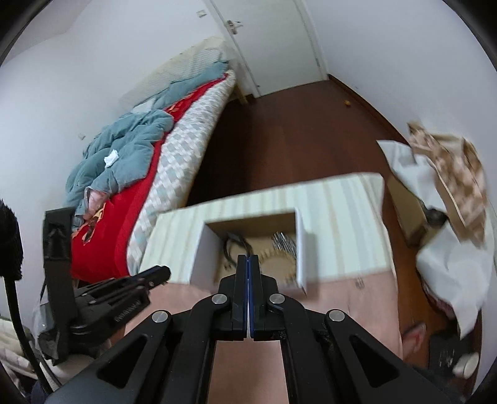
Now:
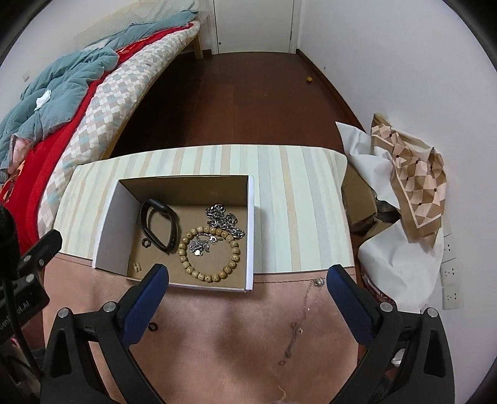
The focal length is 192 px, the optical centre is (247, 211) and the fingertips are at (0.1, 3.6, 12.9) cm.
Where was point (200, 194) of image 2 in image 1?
[265, 227]
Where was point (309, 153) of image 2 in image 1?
[347, 183]
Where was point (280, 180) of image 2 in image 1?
[325, 209]
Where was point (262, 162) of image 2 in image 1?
[310, 197]
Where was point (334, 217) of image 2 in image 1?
[370, 231]
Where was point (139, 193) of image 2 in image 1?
[219, 231]
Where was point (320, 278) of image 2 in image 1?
[360, 280]
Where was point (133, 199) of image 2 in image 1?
[215, 235]
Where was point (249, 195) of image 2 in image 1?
[297, 223]
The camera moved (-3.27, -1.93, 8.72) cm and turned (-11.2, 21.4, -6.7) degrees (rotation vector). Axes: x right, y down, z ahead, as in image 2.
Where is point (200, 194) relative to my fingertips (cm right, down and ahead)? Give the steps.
Same point in image 1: (265, 227)
Lens distortion: small
With the camera's turn undone = (265, 227) rotated by (11.2, -21.4, 6.7) degrees = (192, 187)
Parallax in x = 192 - 200 = -8 px, too small to triangulate
Depth ≈ 24.3 cm
Right of the camera = (x - centre x) × depth / focal length = (200 - 247) × 24.3 / 192 = -5.9 cm
Down from the camera = (y - centre y) × depth / focal length = (194 - 211) × 24.3 / 192 = -2.2 cm
Offset = (right, down, depth) - fingertips = (-5.9, -2.2, 24.3) - (0.1, 3.6, 12.9) = (-6.0, -5.8, 11.4) cm
Between the fingers? no
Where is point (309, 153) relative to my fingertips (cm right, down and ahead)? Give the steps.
Same point in image 1: (347, 183)
Lens distortion: too large to triangulate
Depth ≈ 31.3 cm
Right of the camera ≈ 10.9 cm
Down from the camera ≈ -10.0 cm
Offset = (right, down, depth) - fingertips = (10.9, -10.0, 31.3) - (0.1, 3.6, 12.9) = (10.8, -13.6, 18.4) cm
Between the fingers? no
